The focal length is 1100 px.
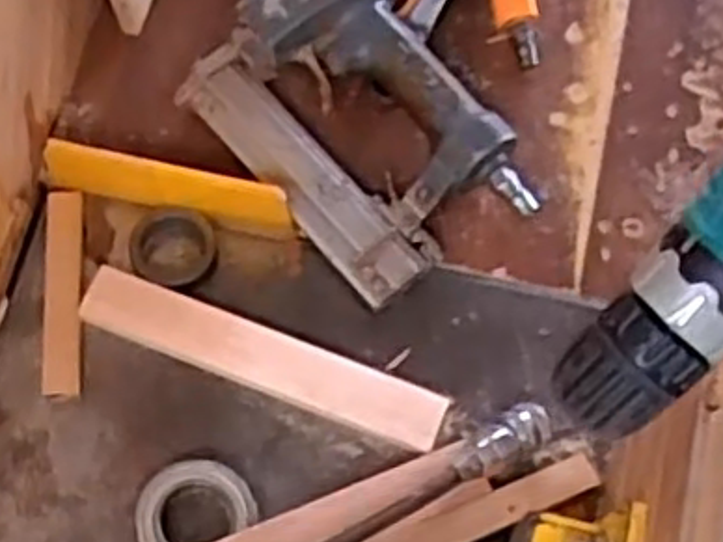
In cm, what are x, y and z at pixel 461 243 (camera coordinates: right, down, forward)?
(5.4, -1.5, 62.3)

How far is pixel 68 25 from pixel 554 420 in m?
0.352

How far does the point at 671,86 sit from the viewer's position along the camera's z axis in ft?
2.230

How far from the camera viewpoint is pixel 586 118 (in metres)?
0.664

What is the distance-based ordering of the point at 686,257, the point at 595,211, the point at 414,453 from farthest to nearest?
1. the point at 595,211
2. the point at 414,453
3. the point at 686,257

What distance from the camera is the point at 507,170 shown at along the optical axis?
605mm

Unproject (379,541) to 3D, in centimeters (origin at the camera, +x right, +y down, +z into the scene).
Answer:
(0.8, 12.9, 51.6)

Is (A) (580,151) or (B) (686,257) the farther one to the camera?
(A) (580,151)

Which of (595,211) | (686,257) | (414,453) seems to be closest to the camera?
(686,257)

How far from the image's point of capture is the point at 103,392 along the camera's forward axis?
574mm

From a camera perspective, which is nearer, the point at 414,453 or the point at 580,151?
the point at 414,453

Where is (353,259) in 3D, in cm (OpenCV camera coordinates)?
(-0.6, -0.5, 59.6)

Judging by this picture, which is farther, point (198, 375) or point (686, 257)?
point (198, 375)

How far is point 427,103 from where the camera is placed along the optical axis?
0.623m

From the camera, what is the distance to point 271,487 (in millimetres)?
558

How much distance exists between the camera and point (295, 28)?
63.0 cm

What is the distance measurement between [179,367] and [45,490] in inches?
3.77

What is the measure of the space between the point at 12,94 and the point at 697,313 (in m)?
0.373

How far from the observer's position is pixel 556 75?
0.671 metres

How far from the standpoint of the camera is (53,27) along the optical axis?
2.015 feet

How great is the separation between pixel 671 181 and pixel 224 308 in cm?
26.7

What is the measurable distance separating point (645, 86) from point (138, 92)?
0.299m

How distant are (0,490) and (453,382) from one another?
24.5 cm
